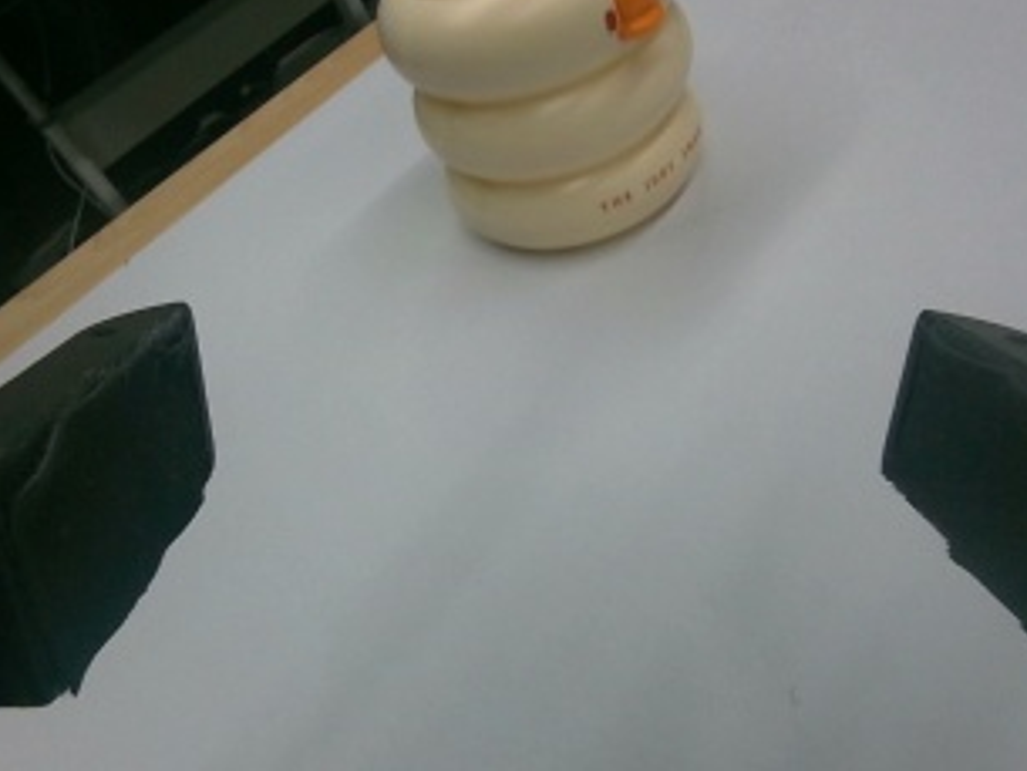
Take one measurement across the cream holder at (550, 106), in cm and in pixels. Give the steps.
Actual size ~ 10.3 cm
Edge pixels: (415, 107), (698, 107)
Apparent size = 698 - 415 = 283 px
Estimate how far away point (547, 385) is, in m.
0.241
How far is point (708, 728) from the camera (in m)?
0.162
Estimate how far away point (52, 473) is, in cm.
6.5
